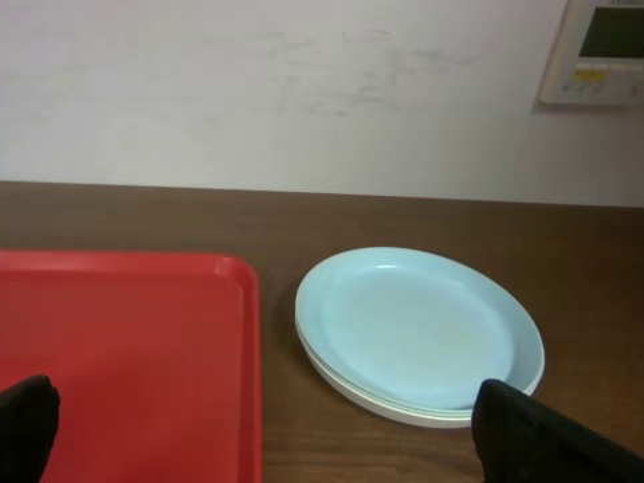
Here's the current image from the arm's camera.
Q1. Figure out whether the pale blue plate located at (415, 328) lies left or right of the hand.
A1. right

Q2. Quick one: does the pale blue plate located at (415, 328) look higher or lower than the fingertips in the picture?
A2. higher

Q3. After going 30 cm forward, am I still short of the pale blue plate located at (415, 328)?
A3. no

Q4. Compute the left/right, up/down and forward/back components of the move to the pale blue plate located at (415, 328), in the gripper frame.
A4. 12.5 cm right; 14.6 cm down; 22.8 cm forward

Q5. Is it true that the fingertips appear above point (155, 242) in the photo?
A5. no

